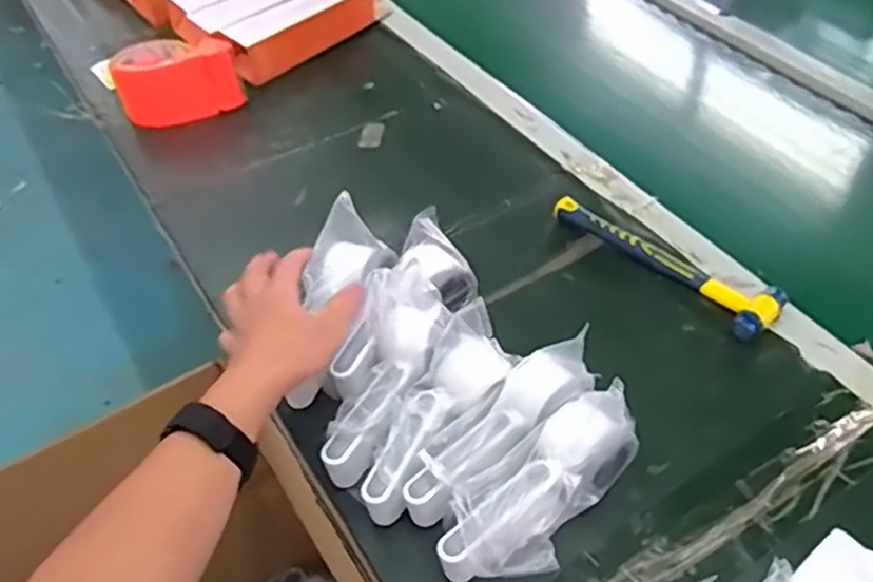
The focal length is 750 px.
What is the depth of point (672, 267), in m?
0.704
